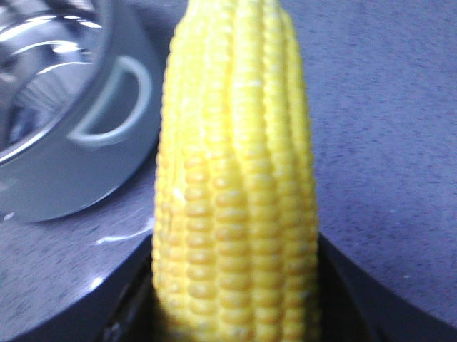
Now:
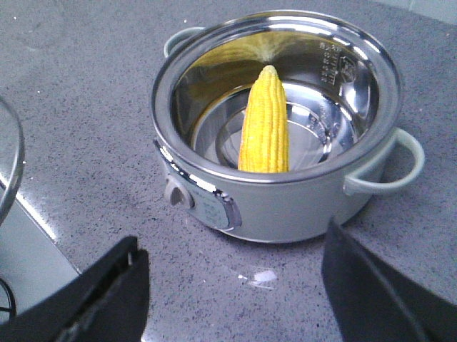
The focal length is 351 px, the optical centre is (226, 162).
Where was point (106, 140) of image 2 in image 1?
out of view
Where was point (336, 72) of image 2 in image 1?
out of view
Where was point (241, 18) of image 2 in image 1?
out of view
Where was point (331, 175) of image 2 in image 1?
[46, 142]
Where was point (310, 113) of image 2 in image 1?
[79, 51]
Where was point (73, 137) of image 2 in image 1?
out of view
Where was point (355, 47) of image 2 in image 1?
out of view
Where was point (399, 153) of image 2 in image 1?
hidden
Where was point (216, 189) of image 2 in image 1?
out of view
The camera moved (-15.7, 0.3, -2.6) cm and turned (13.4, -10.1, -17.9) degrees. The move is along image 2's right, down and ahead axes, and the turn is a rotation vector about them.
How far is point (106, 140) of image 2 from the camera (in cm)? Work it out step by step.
Match in image 1: out of view, so can't triangulate
Depth by eye ≈ 50.9 cm
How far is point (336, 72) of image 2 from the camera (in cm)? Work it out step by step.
Match in image 1: out of view, so can't triangulate
Depth by eye ≈ 39.6 cm
